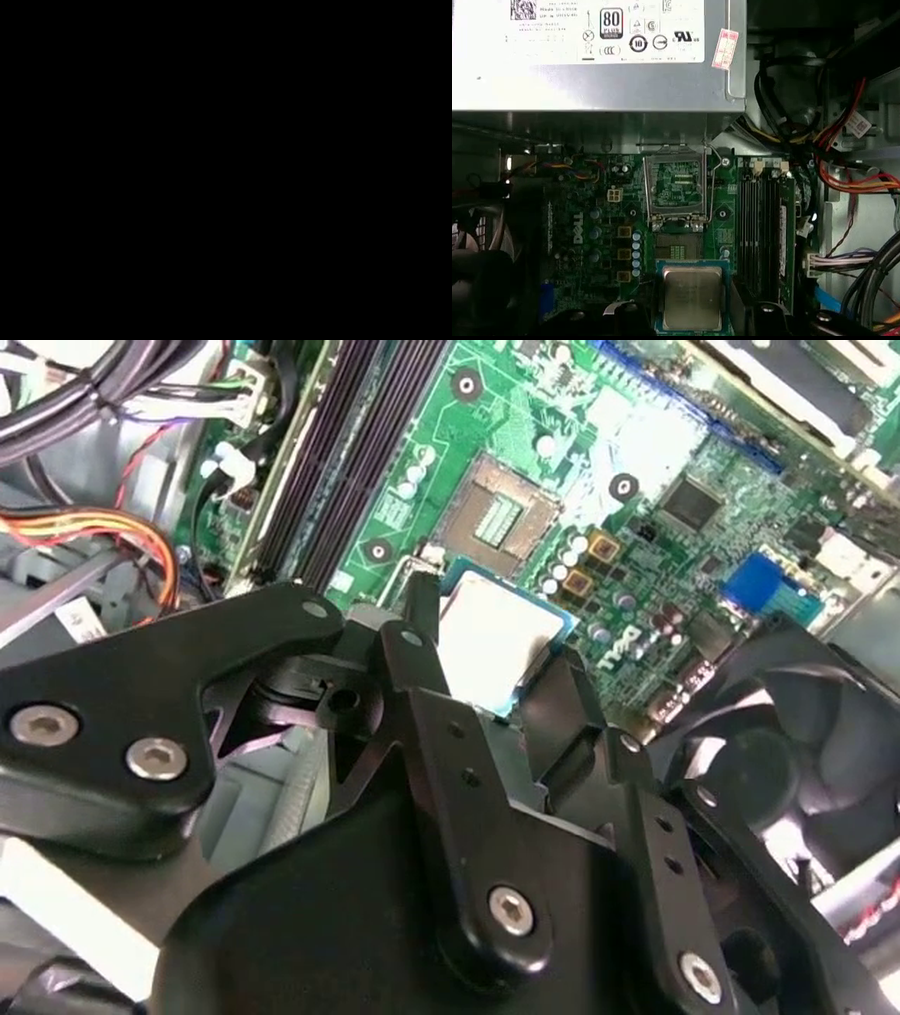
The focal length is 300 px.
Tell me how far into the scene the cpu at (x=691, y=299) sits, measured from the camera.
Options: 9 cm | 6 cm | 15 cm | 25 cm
15 cm
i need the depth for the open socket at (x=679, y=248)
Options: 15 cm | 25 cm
25 cm
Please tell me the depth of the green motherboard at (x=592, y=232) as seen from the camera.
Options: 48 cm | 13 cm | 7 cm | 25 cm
25 cm
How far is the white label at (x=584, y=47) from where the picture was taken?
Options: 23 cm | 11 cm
11 cm
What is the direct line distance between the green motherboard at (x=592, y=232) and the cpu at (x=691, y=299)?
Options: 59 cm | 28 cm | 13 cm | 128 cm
13 cm
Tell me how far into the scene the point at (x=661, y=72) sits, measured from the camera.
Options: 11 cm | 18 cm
11 cm
